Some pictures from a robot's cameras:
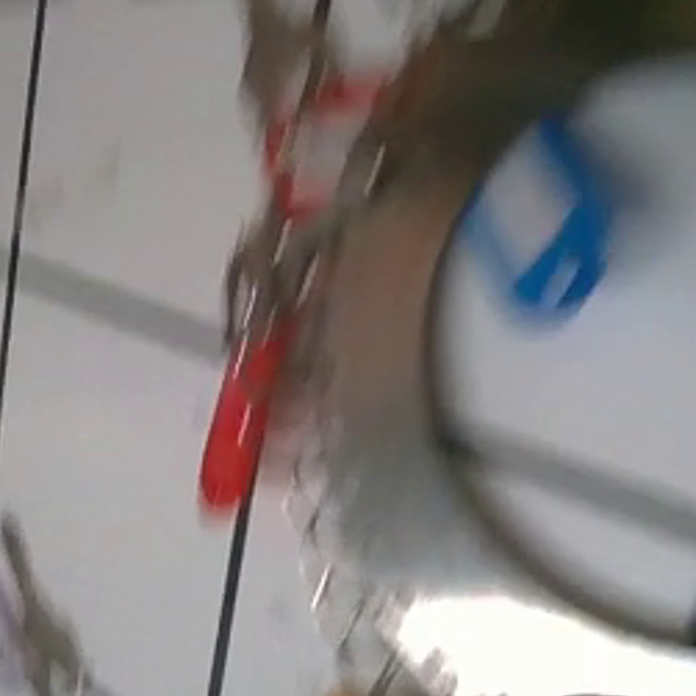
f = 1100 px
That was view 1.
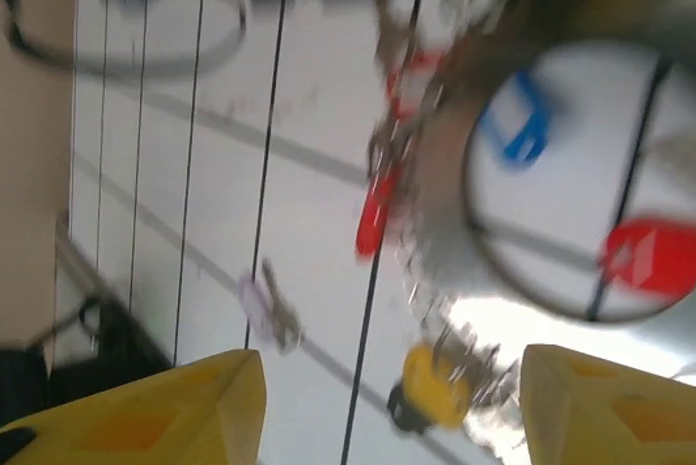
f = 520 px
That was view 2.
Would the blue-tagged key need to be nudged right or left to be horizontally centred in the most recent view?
left
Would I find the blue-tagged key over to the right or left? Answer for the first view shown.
right
